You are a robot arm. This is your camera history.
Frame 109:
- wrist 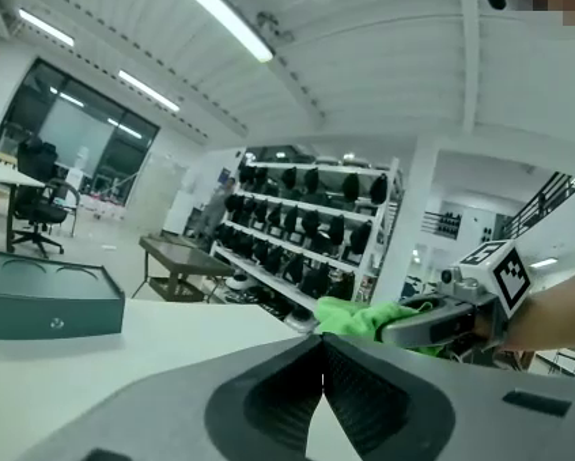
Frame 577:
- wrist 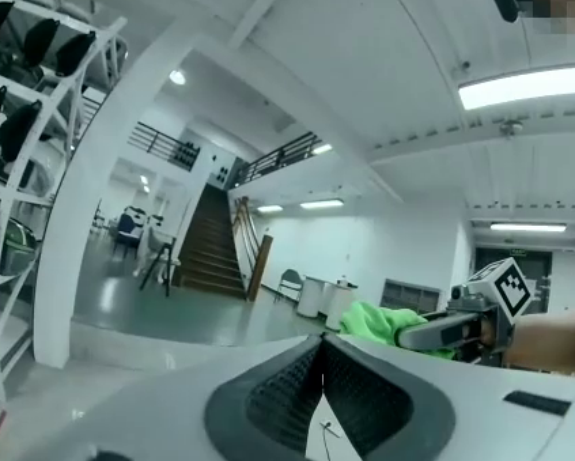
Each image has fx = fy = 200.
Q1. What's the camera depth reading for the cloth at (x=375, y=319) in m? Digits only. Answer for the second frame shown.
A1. 0.21

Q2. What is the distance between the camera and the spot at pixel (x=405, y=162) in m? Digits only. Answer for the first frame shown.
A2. 2.92

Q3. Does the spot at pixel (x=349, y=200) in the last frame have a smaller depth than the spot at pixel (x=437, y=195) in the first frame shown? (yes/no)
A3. yes

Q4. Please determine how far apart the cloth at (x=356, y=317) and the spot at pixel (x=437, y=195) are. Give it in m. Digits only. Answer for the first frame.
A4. 8.25

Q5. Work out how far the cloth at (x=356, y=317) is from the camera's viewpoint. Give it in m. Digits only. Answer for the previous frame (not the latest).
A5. 0.18

